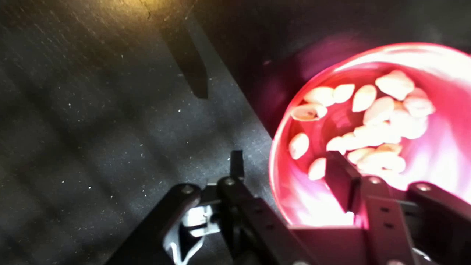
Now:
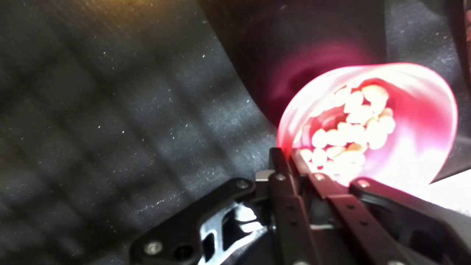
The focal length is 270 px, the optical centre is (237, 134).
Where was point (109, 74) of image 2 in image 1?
[75, 127]
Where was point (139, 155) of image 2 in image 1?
[107, 212]
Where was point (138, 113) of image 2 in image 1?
[106, 168]
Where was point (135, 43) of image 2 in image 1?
[103, 95]
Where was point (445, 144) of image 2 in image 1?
hidden
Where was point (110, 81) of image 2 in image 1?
[76, 134]
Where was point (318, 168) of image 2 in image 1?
hidden
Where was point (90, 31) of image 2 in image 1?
[54, 81]
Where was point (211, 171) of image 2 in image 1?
hidden
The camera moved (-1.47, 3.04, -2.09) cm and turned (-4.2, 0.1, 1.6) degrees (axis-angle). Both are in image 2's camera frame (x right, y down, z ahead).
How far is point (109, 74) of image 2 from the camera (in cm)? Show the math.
Same point in image 1: (75, 127)
Lens distortion: small
Without the rotation = (75, 127) rotated by (4.2, -0.1, -1.6) degrees = (73, 112)
Parallax in y = 112 - 74 = 38 px
Pixels from centre = 112 - 134 = -22 px
Depth = (focal length * move down - pixels from centre * move ahead) / parallax = (270 * 3.04 - (-22) * (-2.09)) / 38 = (820.8 - 45.98) / 38 = 774.82 / 38 = 20.4 cm
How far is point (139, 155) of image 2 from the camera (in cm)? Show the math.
Same point in image 1: (107, 212)
Lens distortion: small
Without the rotation = (107, 212) rotated by (4.2, -0.1, -1.6) degrees = (111, 195)
Parallax in y = 195 - 155 = 40 px
Pixels from centre = 195 - 134 = 61 px
Depth = (focal length * move down - pixels from centre * move ahead) / parallax = (270 * 3.04 - 61 * (-2.09)) / 40 = (820.8 - (-127.49)) / 40 = 948.29 / 40 = 23.7 cm
